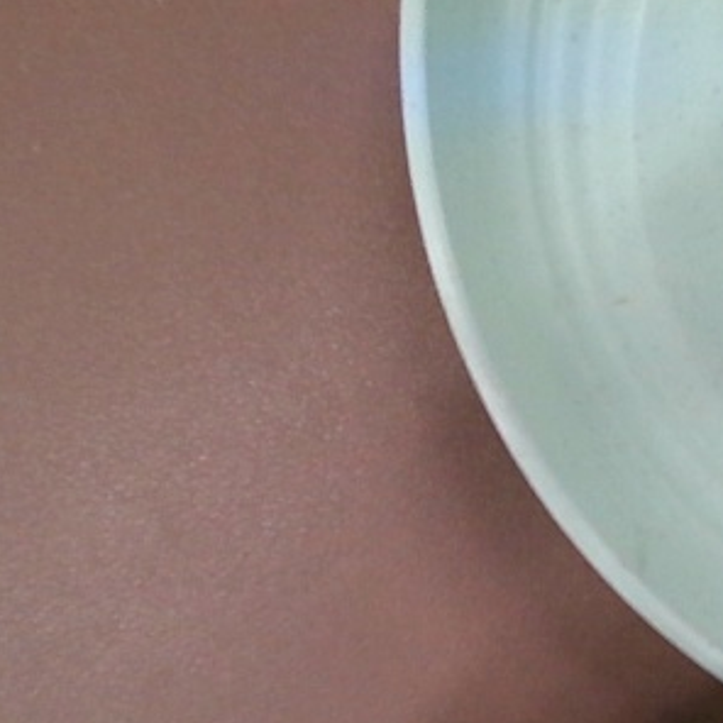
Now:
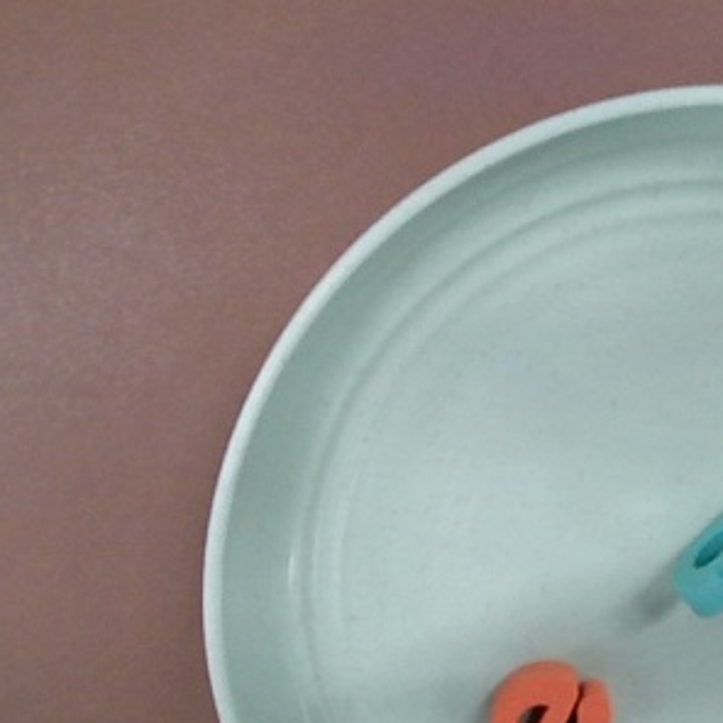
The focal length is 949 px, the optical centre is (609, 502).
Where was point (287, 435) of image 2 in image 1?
[468, 1]
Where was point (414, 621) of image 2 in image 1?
[702, 274]
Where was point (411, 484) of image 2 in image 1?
[647, 75]
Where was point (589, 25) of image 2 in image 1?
out of view
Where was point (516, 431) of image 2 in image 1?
out of view
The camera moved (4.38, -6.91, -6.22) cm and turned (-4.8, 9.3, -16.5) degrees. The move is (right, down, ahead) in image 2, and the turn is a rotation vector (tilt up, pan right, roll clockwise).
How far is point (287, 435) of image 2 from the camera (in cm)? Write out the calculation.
Match in image 1: (468, 1)
Lens distortion: small
With the camera's turn undone = (468, 1) rotated by (4.8, -9.3, 16.5) degrees = (471, -164)
Disparity in y = -164 − 435 = -599 px
Pixels from centre = -164 − 502 = -666 px
Depth = (focal length × move down − pixels from centre × move ahead) ÷ disparity = (949 × (-6.91) − (-666) × (-6.22)) ÷ (-599) = (-6557.59 − 4142.52) ÷ (-599) = -10700.11 ÷ (-599) = 17.9 cm
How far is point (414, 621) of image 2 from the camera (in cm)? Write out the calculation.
Match in image 1: (702, 274)
Lens distortion: small
With the camera's turn undone = (702, 274) rotated by (4.8, -9.3, 16.5) degrees = (623, 206)
Disparity in y = 206 − 621 = -415 px
Pixels from centre = 206 − 502 = -296 px
Depth = (focal length × move down − pixels from centre × move ahead) ÷ disparity = (949 × (-6.91) − (-296) × (-6.22)) ÷ (-415) = (-6557.59 − 1841.12) ÷ (-415) = -8398.71 ÷ (-415) = 20.2 cm
